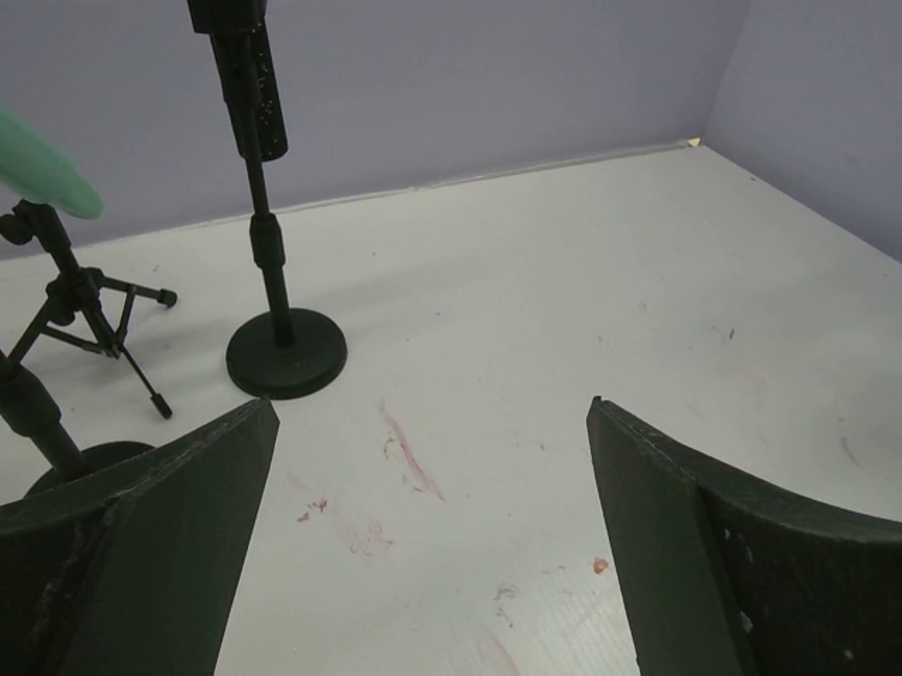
From the hand's current position, the black mic at (x=233, y=24) is to the left.
The approach depth from the fingertips to the stand at (x=73, y=292) is about 22.6 centimetres.
Lining my fingers up with the stand at (x=73, y=292) takes a sideways move of 29.3 centimetres left.
In this image, the green microphone sits on the gripper's left.
